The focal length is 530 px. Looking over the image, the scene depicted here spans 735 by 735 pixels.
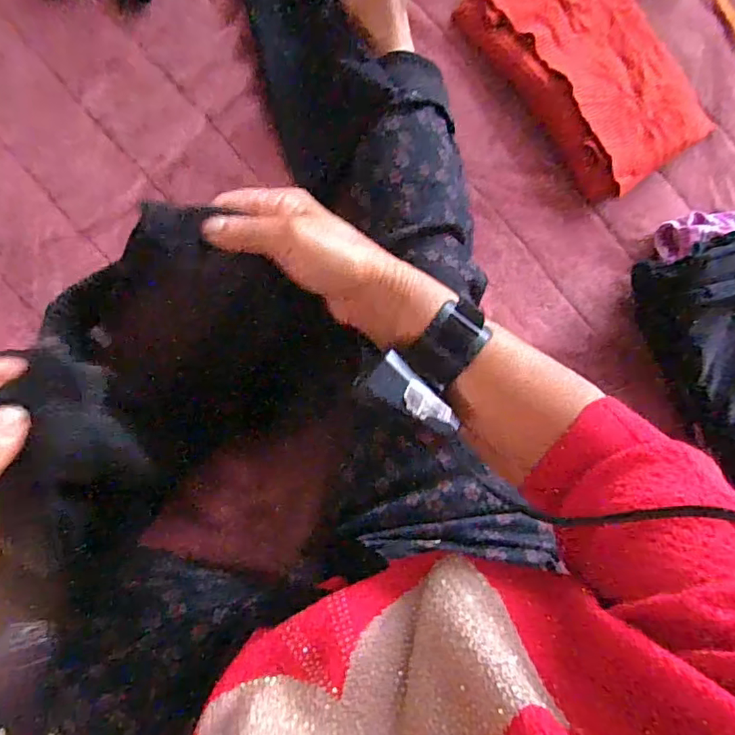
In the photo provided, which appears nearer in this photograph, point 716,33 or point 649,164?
point 649,164

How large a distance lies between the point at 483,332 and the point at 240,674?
10.98 inches

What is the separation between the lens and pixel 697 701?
196mm

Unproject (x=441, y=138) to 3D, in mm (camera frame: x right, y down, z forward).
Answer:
(76, -247, 597)

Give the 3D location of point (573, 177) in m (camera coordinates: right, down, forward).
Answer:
(0.243, -0.228, 0.681)

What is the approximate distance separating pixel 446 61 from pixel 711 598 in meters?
0.655

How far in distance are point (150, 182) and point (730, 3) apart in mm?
794

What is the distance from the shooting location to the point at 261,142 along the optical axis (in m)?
0.618

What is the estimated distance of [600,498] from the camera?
1.034 feet

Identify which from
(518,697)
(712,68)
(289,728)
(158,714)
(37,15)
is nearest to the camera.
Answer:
(518,697)

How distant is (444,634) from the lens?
0.291 meters

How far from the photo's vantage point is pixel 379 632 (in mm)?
335

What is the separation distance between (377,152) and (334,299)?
30.3 cm

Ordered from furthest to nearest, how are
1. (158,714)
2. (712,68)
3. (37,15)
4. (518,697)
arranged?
(712,68) > (37,15) > (158,714) > (518,697)

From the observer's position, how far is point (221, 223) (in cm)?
31.8

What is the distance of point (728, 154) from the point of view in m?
0.738

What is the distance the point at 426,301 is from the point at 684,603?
199 mm

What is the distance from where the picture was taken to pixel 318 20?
0.625 metres

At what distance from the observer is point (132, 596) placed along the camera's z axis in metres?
0.465

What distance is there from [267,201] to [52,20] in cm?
49.4

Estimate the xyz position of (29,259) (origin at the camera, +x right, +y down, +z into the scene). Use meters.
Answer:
(-0.381, -0.122, 0.558)

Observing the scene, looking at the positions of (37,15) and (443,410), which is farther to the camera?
(37,15)

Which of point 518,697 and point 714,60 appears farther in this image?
point 714,60
